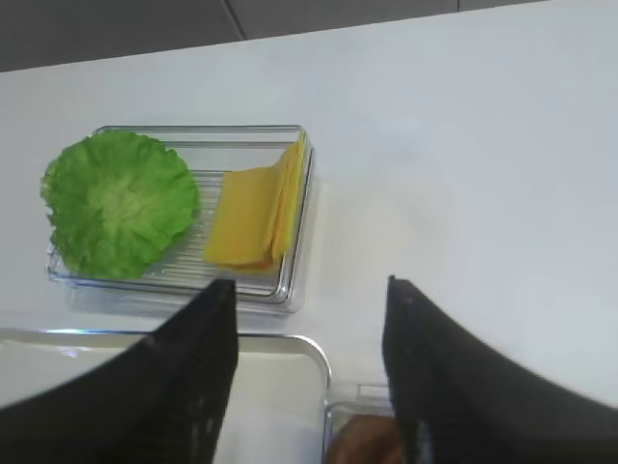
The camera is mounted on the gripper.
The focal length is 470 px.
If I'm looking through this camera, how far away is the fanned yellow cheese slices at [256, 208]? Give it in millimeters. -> About 378 millimeters from the camera.
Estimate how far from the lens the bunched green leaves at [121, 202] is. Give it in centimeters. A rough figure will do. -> About 40 centimeters from the camera.
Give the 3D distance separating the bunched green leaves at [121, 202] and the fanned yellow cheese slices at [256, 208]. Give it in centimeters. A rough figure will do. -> It's about 12 centimeters.
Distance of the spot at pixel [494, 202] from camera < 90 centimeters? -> yes
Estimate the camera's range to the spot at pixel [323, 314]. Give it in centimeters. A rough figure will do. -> Maybe 37 centimeters.
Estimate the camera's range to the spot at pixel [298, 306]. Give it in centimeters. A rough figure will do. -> It's about 38 centimeters away.
